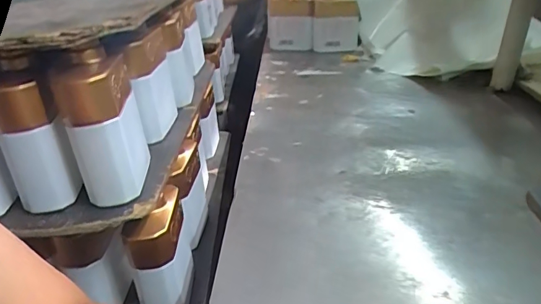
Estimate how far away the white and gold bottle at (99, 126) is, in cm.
45.6
